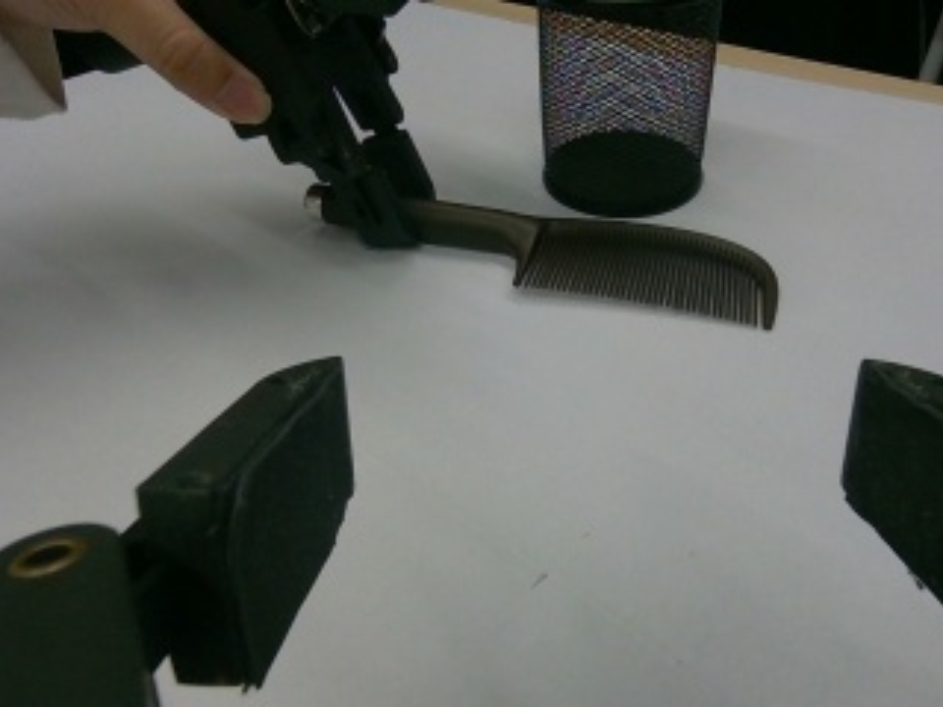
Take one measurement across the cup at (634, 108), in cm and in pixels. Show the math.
Actual span ≈ 7.5 cm
Edges: (543, 108), (708, 108)
Apparent span = 708 − 543 = 165 px
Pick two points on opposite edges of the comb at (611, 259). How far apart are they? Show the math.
Actual span ≈ 16.0 cm
Edges: (415, 227), (776, 287)
Apparent span = √((776 − 415)² + (287 − 227)²) = 366 px
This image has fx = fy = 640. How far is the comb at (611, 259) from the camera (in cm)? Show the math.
Depth = focal length × actual span / apparent span = 640 × 16.0 / 366 = 28.0 cm
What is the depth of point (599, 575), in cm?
18.0
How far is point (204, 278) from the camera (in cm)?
29.0
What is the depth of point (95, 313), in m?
0.28
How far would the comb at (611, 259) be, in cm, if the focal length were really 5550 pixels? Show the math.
Depth = focal length × actual span / apparent span = 5550 × 16.0 / 366 = 242.6 cm
